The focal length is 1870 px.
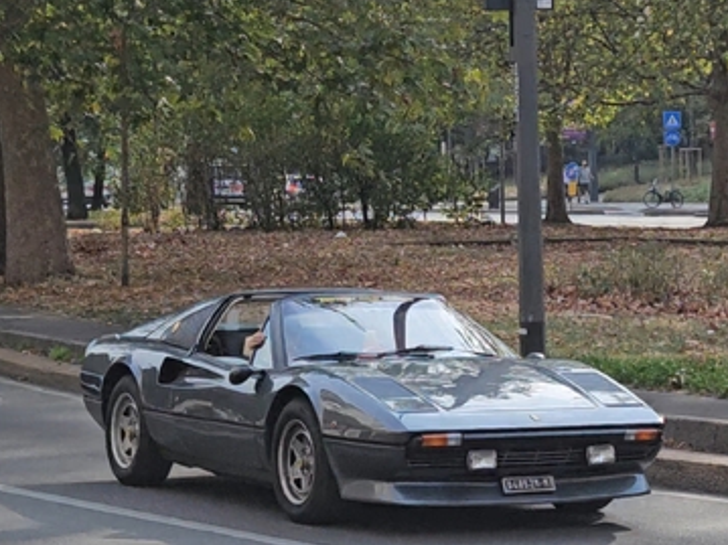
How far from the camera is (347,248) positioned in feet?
108

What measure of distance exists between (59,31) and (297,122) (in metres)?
18.9

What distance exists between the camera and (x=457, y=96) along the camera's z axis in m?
23.6

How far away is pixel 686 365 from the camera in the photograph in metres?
15.0

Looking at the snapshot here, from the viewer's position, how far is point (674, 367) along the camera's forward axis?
579 inches

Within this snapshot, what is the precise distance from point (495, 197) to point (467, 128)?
7.37 m

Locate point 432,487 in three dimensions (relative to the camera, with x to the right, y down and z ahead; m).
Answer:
(0.35, 1.09, 9.52)

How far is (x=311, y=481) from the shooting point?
9.96 m

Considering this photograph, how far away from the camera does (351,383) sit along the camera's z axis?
9.88 meters

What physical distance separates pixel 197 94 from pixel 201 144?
19289mm

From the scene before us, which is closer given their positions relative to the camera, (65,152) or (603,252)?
(603,252)

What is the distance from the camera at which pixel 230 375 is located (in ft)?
35.4

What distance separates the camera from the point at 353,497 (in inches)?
379

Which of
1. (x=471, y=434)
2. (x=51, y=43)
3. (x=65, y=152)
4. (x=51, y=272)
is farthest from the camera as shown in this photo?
(x=65, y=152)

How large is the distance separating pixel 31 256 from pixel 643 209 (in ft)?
151

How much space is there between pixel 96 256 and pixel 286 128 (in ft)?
27.2

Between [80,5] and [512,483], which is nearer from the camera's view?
[512,483]

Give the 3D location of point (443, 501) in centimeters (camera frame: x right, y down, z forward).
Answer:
(40, 116, 950)

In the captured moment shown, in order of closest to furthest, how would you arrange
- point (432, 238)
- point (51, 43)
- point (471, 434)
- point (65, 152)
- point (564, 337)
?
point (471, 434) < point (564, 337) < point (51, 43) < point (432, 238) < point (65, 152)

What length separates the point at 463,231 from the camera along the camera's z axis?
129 ft

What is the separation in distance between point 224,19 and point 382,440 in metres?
14.7

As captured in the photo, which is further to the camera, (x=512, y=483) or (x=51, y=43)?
(x=51, y=43)

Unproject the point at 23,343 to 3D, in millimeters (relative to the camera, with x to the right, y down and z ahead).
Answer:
(-3730, 777, 20452)
